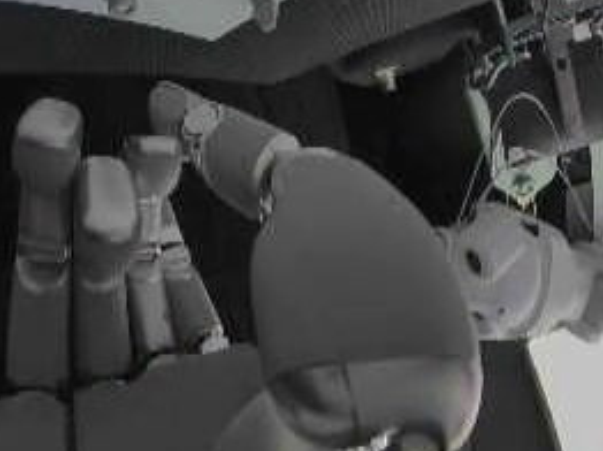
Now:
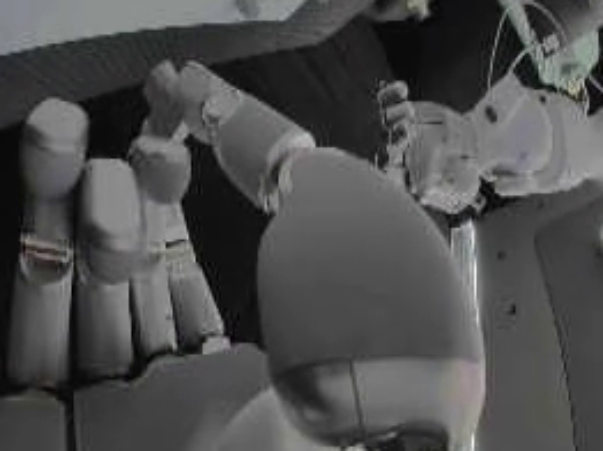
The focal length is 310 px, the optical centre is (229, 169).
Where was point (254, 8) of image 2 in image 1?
[130, 3]
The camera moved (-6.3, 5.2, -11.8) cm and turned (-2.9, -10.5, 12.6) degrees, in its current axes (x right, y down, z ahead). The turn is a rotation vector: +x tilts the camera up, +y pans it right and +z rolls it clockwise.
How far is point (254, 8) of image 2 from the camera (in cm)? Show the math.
Same point in image 1: (130, 3)
Lens distortion: too large to triangulate
Depth by eye ≈ 27.5 cm
